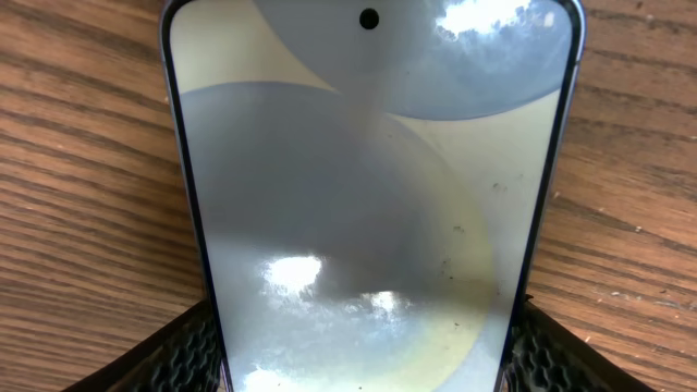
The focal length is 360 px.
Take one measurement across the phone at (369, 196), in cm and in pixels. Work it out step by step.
Real span ~ 7.4 cm
Endpoints: (188, 196), (546, 196)
Span in the image = 546 - 188 = 358 px
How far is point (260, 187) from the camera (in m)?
0.072
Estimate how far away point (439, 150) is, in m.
0.068
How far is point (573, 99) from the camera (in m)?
0.075
